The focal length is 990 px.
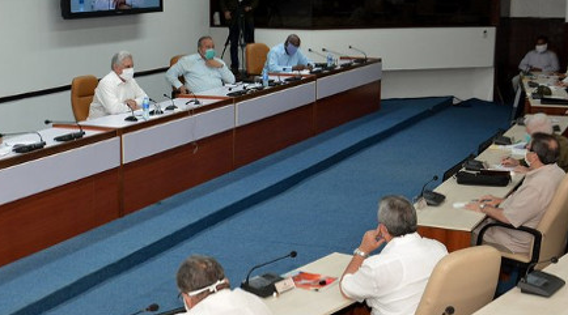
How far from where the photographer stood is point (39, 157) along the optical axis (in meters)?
6.37

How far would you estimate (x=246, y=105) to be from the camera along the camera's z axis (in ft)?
29.7

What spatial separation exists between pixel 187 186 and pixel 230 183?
1.47 feet

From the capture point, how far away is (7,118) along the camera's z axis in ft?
32.0

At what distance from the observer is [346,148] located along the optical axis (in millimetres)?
10255

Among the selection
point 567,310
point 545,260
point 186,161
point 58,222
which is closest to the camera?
point 567,310

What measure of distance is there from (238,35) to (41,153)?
270 inches

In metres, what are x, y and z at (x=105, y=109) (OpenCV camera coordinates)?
(-1.51, -0.41, 8.37)

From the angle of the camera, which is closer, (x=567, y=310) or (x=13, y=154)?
(x=567, y=310)

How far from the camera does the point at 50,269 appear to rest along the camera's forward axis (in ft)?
19.9

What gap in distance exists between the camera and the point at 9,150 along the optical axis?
6356 mm

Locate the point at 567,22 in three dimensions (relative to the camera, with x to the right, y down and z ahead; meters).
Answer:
(4.18, -1.99, 14.56)

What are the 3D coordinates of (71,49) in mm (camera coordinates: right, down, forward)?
(-2275, -1162, 10590)

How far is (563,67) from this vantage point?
591 inches

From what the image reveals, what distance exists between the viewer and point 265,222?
765cm

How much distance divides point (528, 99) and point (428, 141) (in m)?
1.28

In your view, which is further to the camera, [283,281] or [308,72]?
[308,72]

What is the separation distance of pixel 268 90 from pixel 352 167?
1123 millimetres

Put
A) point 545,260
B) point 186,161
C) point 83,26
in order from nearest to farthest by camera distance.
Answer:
point 545,260
point 186,161
point 83,26

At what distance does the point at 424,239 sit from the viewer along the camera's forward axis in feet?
14.0

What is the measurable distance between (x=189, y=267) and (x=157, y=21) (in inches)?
358

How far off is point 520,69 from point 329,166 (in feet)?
18.6

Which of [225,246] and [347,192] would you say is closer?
[225,246]
